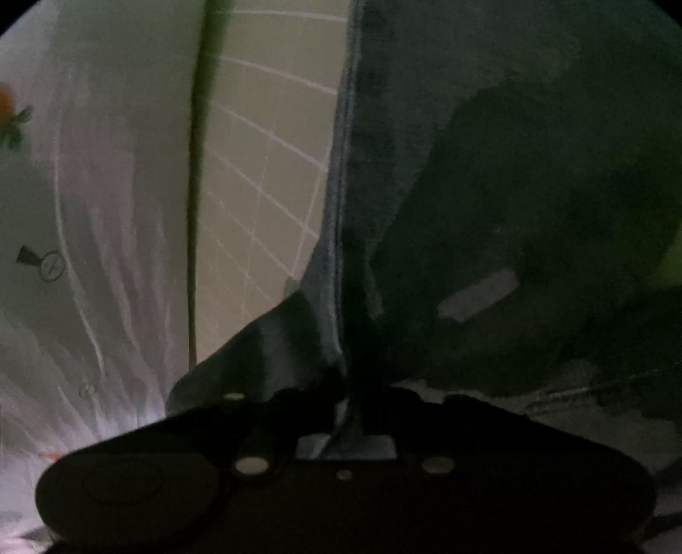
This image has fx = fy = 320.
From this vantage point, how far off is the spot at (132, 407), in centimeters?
33.7 centimeters
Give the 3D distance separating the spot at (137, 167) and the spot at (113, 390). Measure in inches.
10.6 inches
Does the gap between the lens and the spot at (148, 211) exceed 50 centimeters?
no
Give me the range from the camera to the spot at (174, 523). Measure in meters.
0.035 meters
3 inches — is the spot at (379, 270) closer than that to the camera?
no
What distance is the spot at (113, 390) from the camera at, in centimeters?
29.4 centimeters
